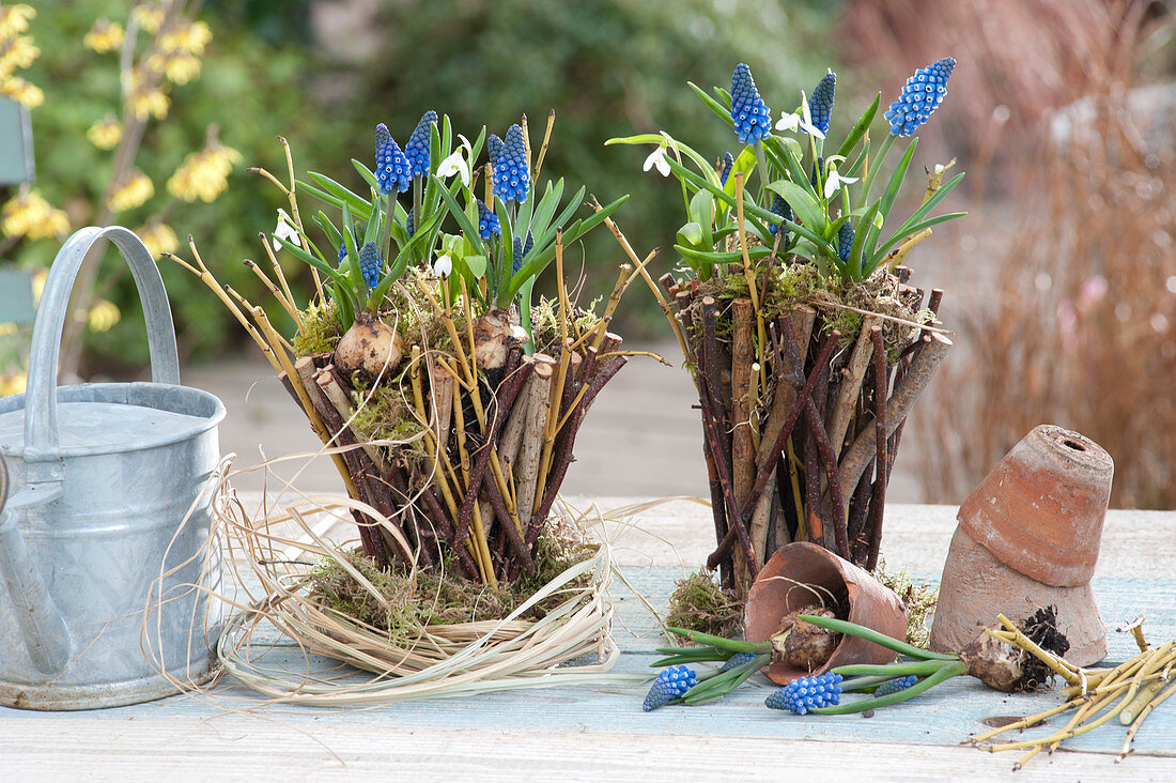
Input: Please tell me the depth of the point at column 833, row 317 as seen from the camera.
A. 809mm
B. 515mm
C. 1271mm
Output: A
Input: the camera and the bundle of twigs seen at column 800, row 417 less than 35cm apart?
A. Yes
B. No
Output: B
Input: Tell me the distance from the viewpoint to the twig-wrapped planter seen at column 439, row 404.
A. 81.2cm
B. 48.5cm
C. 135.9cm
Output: A
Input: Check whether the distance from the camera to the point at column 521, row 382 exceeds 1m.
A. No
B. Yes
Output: A
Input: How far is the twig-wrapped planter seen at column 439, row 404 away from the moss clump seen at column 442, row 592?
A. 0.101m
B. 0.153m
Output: A
